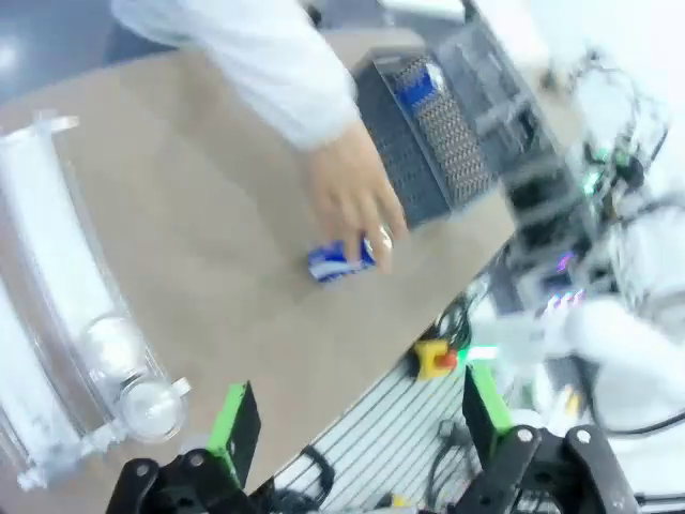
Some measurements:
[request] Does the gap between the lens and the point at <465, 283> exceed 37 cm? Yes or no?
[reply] yes
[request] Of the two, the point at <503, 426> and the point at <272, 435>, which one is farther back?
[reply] the point at <272, 435>
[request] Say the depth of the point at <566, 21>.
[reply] about 282.9 cm
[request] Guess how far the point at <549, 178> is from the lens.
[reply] about 254.0 cm
